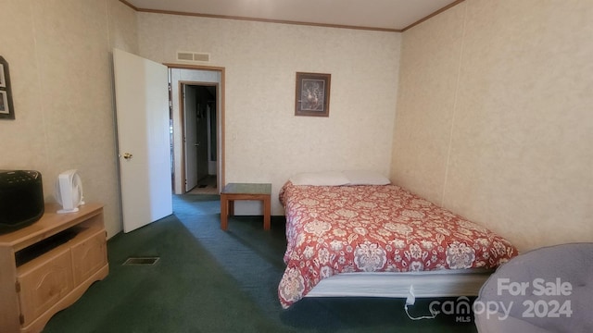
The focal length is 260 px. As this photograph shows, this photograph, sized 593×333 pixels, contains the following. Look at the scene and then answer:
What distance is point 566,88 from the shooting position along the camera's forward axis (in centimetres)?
166

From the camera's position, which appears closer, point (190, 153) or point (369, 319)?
point (369, 319)

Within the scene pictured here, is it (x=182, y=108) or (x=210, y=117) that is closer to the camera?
(x=182, y=108)

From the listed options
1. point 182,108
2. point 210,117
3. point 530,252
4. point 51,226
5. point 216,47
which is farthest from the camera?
point 210,117

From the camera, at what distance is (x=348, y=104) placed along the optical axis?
3.65 meters

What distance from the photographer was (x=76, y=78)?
7.84ft

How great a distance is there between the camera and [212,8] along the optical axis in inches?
122

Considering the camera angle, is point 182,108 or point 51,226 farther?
point 182,108

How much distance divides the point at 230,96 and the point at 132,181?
1.56 metres

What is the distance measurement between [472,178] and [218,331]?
7.92 ft

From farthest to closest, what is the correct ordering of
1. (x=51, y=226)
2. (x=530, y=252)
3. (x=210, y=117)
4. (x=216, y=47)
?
(x=210, y=117), (x=216, y=47), (x=51, y=226), (x=530, y=252)

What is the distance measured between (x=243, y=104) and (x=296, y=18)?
1266mm

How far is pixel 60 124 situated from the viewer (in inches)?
87.9

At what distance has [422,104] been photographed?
3131 millimetres

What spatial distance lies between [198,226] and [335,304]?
206 centimetres

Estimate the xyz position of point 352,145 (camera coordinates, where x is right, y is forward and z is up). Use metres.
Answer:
(0.79, 3.73, 0.30)

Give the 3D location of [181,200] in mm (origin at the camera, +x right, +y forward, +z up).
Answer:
(-1931, 4418, -566)

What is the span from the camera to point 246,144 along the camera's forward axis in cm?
360

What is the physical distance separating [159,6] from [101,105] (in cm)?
137

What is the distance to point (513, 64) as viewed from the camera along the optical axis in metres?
2.01

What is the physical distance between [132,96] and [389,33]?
3313 millimetres

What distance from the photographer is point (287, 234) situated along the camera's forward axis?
2520 mm

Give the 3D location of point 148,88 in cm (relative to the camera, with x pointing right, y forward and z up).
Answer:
(-175, 313, 93)
